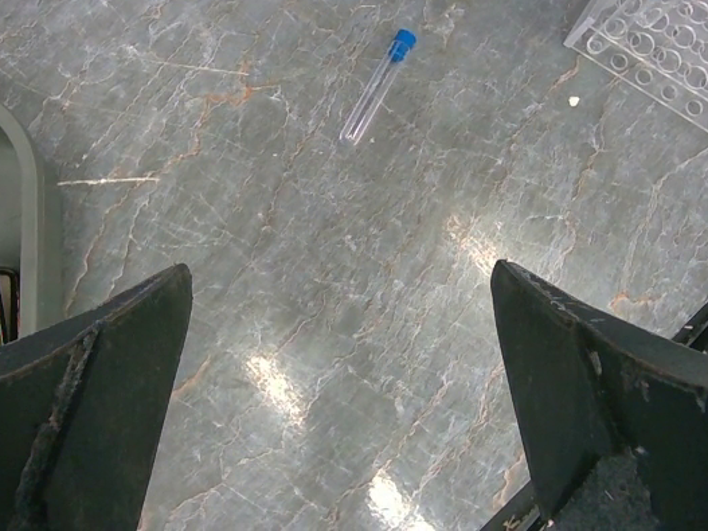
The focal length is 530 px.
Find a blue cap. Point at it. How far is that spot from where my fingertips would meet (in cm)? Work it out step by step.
Where the fingertips would meet: at (341, 276), depth ≈ 14.9 cm
Blue cap: at (403, 41), depth ≈ 33.8 cm
Ahead = object depth - fingertip depth = 33.8 - 14.9 = 18.9 cm
Right of the fingertips ≈ 3.8 cm
Down from the fingertips ≈ -12.7 cm
Straight-line distance = sqrt(ahead^2 + right^2 + down^2) = sqrt(18.9^2 + 3.8^2 + (-12.7)^2) = 23.1 cm
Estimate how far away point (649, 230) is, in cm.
33.5
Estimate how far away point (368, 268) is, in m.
0.329
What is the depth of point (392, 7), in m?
0.353
